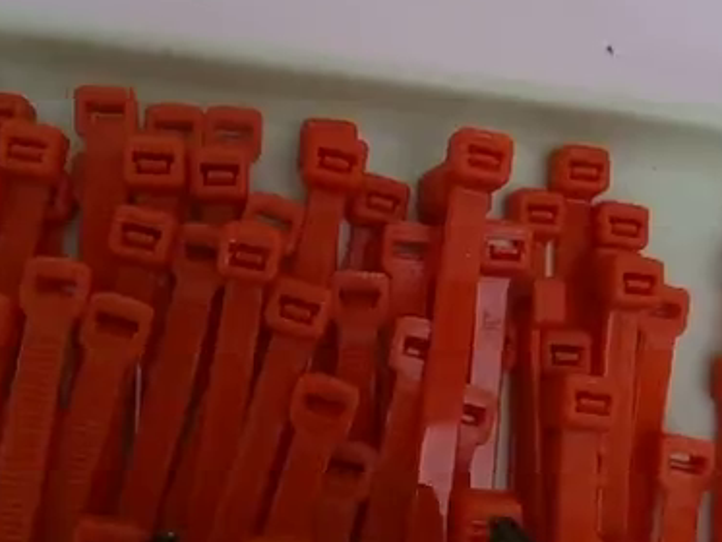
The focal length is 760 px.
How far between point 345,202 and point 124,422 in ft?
0.16

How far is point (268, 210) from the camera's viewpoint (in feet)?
0.39

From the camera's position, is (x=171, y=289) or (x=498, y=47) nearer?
(x=171, y=289)

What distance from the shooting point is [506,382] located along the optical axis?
0.12m

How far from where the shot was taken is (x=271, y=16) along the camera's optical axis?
133mm

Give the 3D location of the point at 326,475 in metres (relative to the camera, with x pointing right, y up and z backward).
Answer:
(-0.005, -0.030, -0.111)

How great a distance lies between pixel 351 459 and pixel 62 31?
0.08m

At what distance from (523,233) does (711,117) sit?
4.4 cm

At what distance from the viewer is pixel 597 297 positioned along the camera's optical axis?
12.4 cm

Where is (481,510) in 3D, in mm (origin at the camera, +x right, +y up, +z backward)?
(17, -35, -110)

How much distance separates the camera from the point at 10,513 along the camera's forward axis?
0.10m

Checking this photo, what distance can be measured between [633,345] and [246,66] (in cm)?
7.7

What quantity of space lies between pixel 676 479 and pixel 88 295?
9.5 centimetres

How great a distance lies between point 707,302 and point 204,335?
89 millimetres

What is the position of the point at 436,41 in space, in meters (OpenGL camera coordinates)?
(0.014, 0.042, -0.139)

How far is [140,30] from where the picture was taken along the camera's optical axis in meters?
0.13

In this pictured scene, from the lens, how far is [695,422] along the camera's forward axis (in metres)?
0.13

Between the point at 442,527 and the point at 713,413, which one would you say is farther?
the point at 713,413

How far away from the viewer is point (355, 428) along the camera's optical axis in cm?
11.4

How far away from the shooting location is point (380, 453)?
0.11 metres
